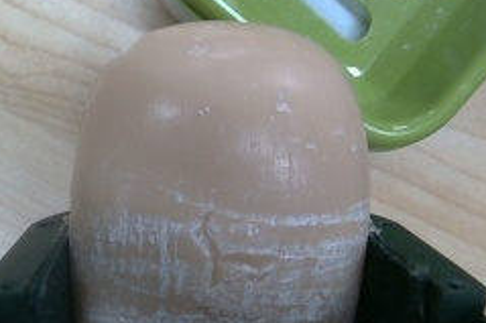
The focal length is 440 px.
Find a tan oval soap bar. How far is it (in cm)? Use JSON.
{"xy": [220, 214], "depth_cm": 6.8}
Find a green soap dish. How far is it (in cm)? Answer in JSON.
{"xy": [419, 39], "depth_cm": 13.1}
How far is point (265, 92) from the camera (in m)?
0.067
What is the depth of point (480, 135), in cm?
15.4
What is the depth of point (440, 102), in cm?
11.6
